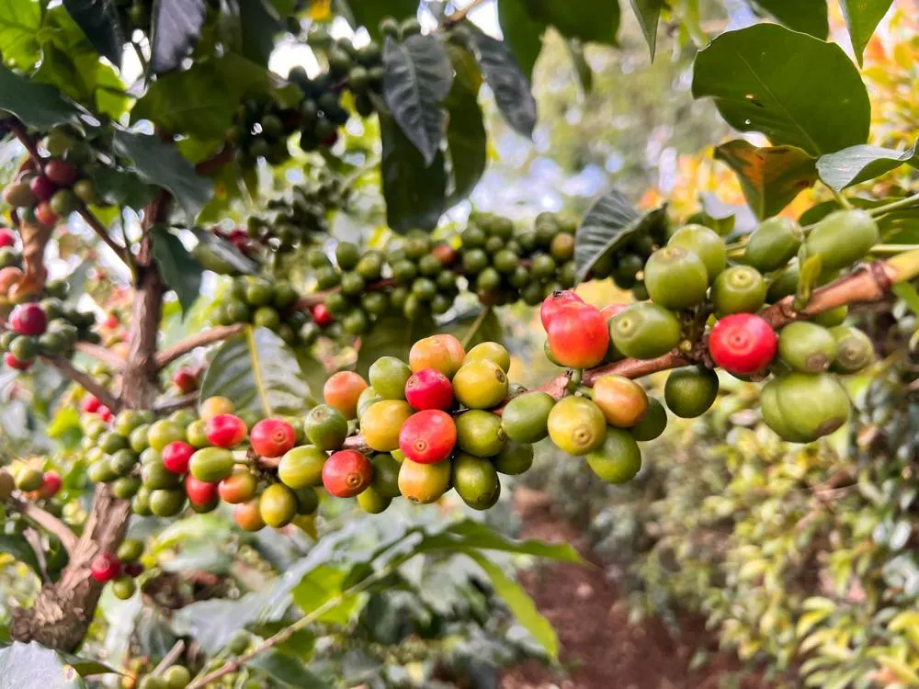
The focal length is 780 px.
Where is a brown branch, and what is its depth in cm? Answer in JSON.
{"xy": [197, 343], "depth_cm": 34.4}
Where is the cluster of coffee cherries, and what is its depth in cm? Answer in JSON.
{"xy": [517, 258], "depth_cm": 32.4}
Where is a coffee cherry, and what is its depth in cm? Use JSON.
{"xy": [743, 344], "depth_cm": 18.6}
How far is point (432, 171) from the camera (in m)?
0.38
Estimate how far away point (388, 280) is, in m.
0.34
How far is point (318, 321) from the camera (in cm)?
37.8
